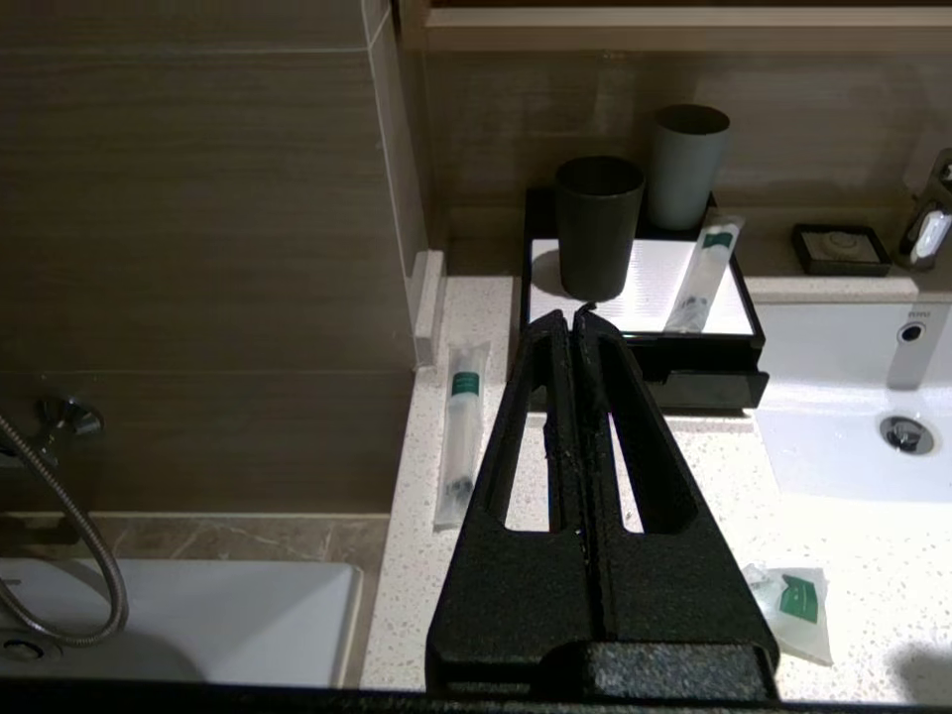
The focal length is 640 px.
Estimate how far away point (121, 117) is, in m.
0.453
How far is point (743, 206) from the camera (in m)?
0.768
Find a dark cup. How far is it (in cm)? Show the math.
Pixel: (597, 179)
Edges: (599, 156), (599, 300)
Apparent size = 300 - 156 = 144 px
Actual size: about 12.6 cm
Distance from the camera = focal length * actual size / apparent size = 640 * 12.6 / 144 = 56.0 cm
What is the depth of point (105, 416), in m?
0.687
